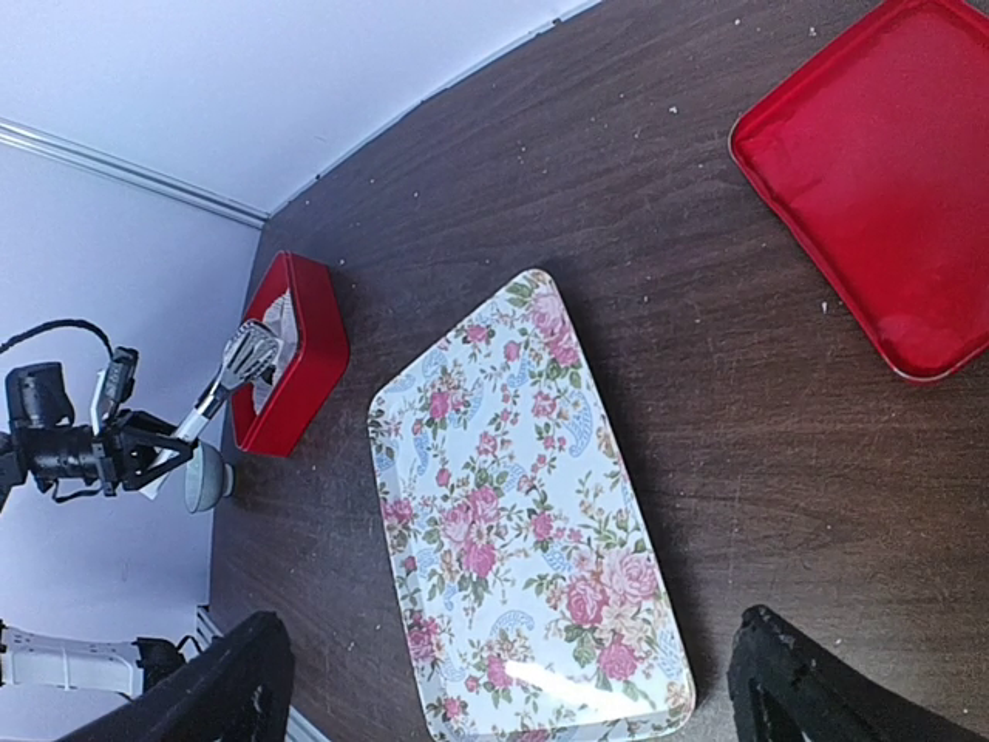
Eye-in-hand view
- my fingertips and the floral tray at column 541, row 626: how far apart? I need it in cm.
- about 22.7 cm
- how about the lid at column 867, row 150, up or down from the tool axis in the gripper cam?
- up
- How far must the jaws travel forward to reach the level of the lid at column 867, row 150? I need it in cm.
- about 18.2 cm
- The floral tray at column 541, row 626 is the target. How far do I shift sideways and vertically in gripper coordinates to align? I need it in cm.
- right 2.2 cm, down 17.5 cm
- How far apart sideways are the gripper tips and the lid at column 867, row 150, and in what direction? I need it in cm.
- right 19.2 cm
